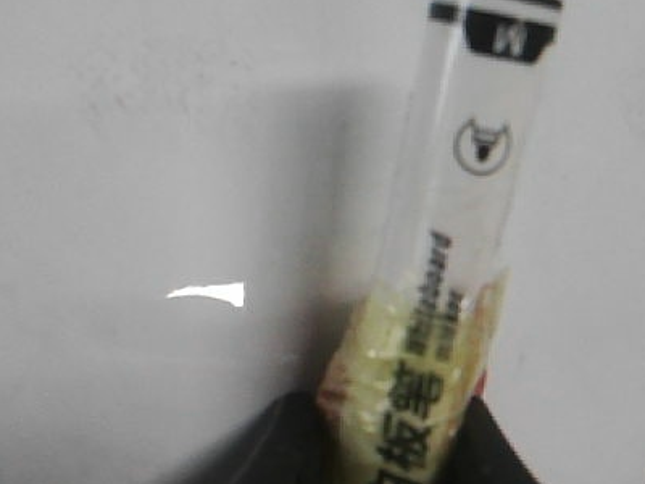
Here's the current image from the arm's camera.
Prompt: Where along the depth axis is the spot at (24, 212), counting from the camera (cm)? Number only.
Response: 10.0

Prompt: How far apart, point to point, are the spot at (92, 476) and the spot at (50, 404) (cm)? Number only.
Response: 1.1

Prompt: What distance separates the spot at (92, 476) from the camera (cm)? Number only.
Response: 10.3

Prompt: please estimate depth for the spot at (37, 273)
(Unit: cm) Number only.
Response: 10.1

